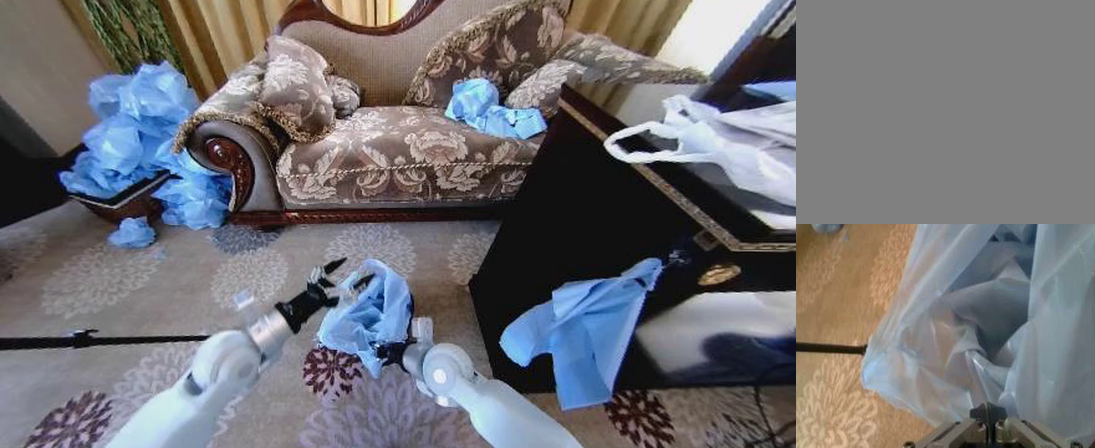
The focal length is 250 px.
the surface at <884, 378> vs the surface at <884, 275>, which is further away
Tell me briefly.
The surface at <884, 275> is the farther one.
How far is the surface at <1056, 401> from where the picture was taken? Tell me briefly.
Depth: 0.180 metres.
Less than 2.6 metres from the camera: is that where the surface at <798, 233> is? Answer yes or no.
Yes
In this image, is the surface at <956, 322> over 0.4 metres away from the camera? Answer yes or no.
No
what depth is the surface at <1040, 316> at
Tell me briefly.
Roughly 0.186 metres.
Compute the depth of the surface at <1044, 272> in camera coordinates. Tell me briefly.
The camera is 0.187 metres from the surface at <1044, 272>.
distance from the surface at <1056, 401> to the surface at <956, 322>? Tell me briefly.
That's roughly 0.114 metres.
